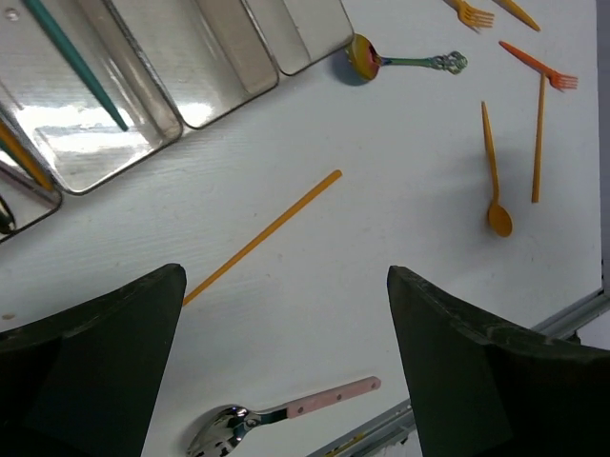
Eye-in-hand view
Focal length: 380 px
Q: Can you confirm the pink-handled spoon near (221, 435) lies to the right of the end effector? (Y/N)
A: N.
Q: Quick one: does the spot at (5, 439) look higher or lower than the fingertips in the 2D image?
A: Lower.
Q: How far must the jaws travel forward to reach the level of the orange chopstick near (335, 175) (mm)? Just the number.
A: 189
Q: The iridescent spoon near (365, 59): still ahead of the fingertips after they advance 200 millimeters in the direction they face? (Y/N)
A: Y.
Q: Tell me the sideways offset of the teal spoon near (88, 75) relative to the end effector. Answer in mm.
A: left: 139
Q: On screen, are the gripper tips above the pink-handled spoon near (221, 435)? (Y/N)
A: Y.
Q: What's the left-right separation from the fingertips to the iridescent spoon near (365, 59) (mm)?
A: right: 67
